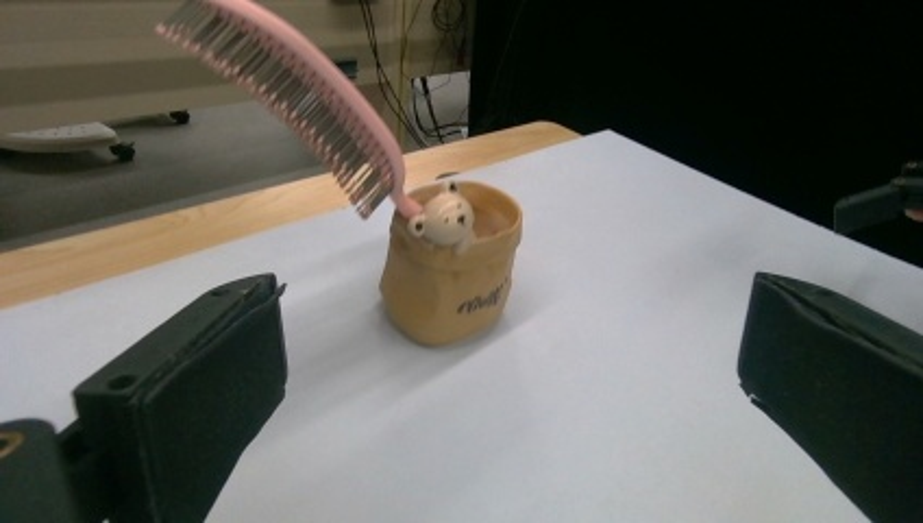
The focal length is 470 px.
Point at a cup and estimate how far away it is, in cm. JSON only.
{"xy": [453, 284], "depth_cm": 26.5}
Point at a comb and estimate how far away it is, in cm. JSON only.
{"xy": [292, 94], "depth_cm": 19.3}
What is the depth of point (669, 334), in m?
0.330
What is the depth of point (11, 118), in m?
1.043
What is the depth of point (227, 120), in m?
1.937
